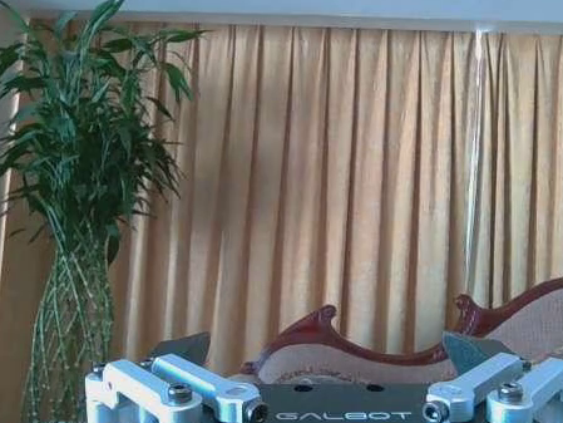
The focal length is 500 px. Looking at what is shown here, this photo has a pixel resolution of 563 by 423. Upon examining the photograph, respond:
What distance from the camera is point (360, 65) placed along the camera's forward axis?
2.702 m

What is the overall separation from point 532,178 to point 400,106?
802 millimetres

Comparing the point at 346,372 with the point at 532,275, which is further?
the point at 532,275

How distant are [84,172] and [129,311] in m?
0.976

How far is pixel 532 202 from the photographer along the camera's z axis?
2.570 meters

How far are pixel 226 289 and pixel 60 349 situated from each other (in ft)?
3.042

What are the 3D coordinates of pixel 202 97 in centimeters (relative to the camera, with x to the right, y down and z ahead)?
(-43.2, -62.7, 276.2)

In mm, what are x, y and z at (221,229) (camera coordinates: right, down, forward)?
(-322, 97, 2691)

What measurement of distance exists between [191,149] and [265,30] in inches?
30.61

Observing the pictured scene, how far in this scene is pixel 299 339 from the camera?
2.027 m

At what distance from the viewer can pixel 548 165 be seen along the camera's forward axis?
2.571 metres

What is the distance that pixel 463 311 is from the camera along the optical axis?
78.99 inches

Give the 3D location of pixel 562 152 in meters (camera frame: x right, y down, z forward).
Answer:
(1.490, -0.313, 2.553)

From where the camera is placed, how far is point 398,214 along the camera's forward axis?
258.1 cm

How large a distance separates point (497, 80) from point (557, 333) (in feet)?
4.618

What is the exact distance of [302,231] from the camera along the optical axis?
8.640 ft

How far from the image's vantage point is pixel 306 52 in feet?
8.978

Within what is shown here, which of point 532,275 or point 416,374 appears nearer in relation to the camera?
point 416,374

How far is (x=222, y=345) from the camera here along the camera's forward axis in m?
2.619

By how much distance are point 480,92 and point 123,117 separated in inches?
71.16

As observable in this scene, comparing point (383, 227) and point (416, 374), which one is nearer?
point (416, 374)
